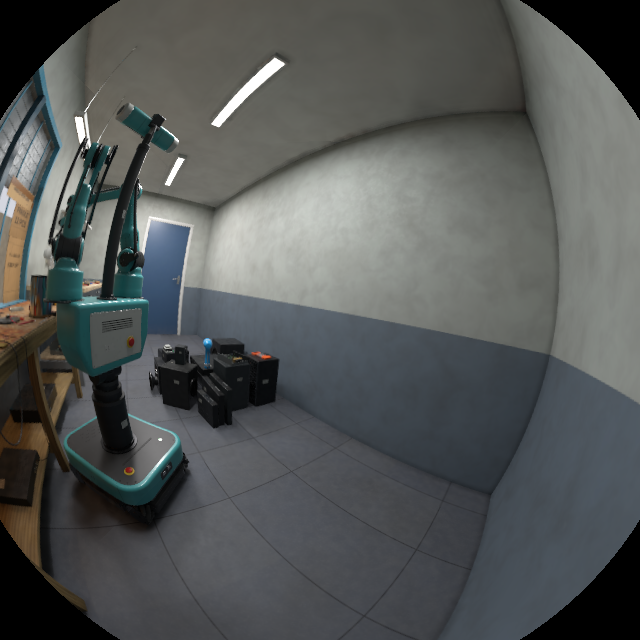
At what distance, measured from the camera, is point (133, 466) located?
1.820ft

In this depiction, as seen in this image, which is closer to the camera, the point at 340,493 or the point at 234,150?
the point at 340,493

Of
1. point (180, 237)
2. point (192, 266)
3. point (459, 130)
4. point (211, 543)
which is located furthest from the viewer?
point (192, 266)

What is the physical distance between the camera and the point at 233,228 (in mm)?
3003

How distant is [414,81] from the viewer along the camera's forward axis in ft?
2.566

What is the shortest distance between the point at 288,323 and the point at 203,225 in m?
3.064

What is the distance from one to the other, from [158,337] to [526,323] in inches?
177.34

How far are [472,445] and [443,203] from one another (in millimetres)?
1448

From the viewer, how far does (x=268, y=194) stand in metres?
2.413

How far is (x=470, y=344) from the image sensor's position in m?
1.038

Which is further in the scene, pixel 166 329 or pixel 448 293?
pixel 166 329

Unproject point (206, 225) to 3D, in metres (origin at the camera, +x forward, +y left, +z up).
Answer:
(3.674, 2.144, 1.785)

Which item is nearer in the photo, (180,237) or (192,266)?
(180,237)

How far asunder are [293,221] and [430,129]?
1.493 meters

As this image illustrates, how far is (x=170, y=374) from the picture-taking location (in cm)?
142.3

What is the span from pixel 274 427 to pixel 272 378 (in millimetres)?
465

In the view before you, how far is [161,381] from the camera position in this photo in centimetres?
141.7

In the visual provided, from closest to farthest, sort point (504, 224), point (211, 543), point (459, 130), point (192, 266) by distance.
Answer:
point (211, 543), point (504, 224), point (459, 130), point (192, 266)

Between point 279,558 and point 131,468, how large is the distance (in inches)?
26.48

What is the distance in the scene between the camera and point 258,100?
114.2 centimetres

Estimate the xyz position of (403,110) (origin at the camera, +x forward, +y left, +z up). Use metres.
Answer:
(1.098, -0.622, 1.560)

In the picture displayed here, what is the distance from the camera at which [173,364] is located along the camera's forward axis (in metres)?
1.510

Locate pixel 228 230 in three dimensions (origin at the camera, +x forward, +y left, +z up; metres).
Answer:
(3.128, 1.410, 1.380)
